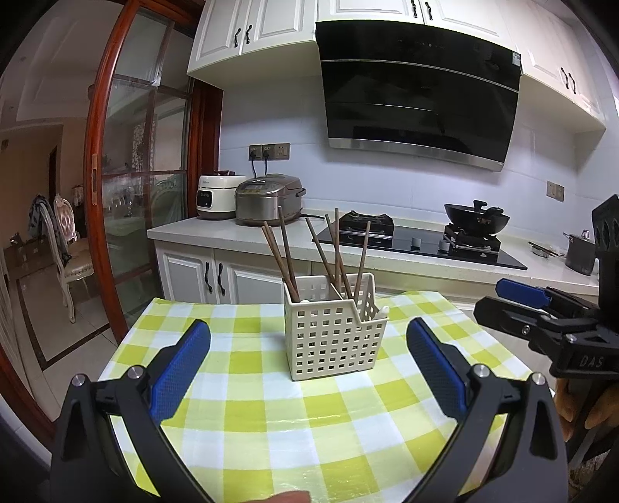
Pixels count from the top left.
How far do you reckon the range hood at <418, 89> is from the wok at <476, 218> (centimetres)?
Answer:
Straight line: 58.2 centimetres.
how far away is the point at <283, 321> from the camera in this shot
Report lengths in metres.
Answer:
Maybe 0.504 metres.
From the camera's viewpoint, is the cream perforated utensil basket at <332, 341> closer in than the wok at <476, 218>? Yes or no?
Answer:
yes
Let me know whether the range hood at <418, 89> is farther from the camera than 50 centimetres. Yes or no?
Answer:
yes
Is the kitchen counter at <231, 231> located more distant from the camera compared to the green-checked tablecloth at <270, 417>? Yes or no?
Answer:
yes
